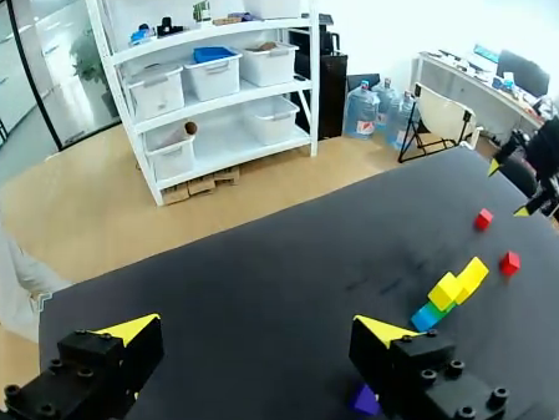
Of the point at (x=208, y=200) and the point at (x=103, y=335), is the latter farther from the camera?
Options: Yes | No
No
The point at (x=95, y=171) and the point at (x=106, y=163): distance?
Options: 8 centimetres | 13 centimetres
13 centimetres
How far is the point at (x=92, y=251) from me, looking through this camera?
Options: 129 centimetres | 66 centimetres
129 centimetres
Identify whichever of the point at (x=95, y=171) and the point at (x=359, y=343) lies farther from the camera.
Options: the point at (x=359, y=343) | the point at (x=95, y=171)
the point at (x=95, y=171)
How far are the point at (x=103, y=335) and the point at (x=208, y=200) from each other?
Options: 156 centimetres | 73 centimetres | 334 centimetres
156 centimetres
